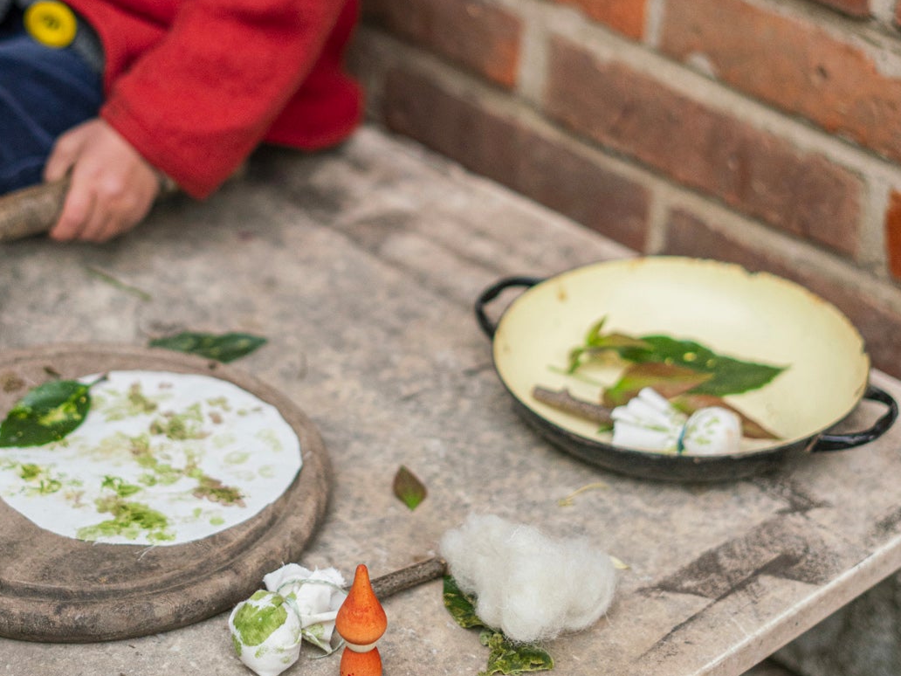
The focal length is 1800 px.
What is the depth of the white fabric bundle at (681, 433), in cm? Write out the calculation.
Edges: (612, 415), (742, 433)
Real span ≈ 10.0 cm
Span in the image = √((742 − 612)² + (433 − 415)²) = 131 px
Distance from the camera = focal length × real span ÷ span in the image = 1800 × 10.0 ÷ 131 = 137.4 cm
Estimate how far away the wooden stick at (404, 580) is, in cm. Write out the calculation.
Edges: (373, 590), (446, 563)
Real span ≈ 5.4 cm
Span in the image = √((446 − 373)² + (590 − 563)²) = 78 px
Distance from the camera = focal length × real span ÷ span in the image = 1800 × 5.4 ÷ 78 = 124.6 cm
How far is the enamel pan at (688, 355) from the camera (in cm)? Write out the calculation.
Edges: (507, 392), (860, 336)
Real span ≈ 29.4 cm
Span in the image = √((860 − 507)² + (392 − 336)²) = 357 px
Distance from the camera = focal length × real span ÷ span in the image = 1800 × 29.4 ÷ 357 = 148.2 cm
